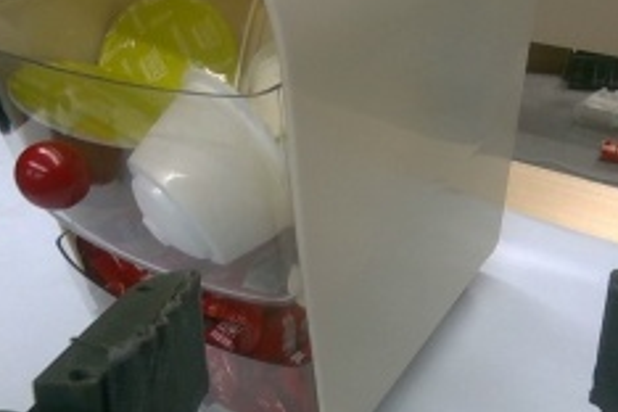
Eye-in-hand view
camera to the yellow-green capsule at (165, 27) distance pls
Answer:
20.9 cm
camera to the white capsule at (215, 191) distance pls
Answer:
14.3 cm
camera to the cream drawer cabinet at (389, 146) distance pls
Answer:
16.0 cm
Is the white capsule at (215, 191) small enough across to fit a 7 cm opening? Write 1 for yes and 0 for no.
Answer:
1
